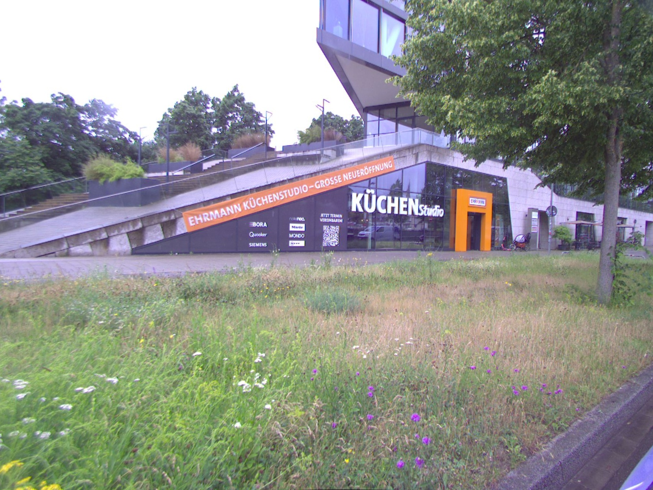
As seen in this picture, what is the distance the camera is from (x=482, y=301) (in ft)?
22.6

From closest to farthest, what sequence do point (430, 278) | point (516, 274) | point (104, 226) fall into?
point (430, 278)
point (516, 274)
point (104, 226)

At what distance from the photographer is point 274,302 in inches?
248

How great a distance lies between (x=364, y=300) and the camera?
681 cm

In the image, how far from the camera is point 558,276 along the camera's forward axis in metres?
10.7

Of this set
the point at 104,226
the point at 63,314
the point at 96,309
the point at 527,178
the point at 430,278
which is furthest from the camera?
the point at 527,178

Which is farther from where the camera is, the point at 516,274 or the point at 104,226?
the point at 104,226

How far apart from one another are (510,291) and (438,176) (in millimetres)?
37889

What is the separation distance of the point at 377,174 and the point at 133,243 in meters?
12.5

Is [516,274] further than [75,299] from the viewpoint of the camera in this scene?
Yes

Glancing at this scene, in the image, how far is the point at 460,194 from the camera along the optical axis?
2622 cm

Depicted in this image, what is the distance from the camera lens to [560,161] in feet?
30.3

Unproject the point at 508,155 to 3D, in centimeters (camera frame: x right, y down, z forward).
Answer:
(450, -213, 976)

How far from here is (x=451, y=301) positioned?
6849mm

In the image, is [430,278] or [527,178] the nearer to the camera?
[430,278]

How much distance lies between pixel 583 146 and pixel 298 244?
1352 centimetres

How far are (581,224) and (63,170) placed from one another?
49339mm

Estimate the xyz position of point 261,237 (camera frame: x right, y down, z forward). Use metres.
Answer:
(-2.91, -0.31, 18.35)

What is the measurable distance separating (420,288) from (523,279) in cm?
358

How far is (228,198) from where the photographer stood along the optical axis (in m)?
17.4

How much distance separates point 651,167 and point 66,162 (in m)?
41.4

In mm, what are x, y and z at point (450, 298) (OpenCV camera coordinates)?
(2286, 948, 7346)

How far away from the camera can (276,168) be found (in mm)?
22946
